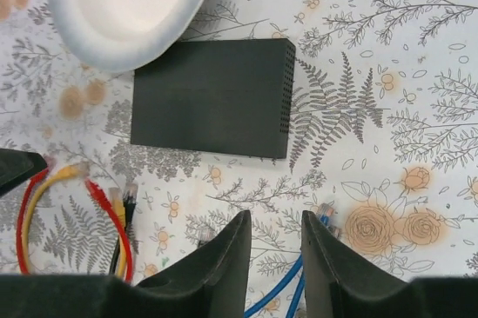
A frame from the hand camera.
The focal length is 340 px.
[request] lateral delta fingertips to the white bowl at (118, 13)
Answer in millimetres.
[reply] Left by 167 mm
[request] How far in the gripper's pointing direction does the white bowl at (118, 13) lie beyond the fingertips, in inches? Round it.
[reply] 11 in
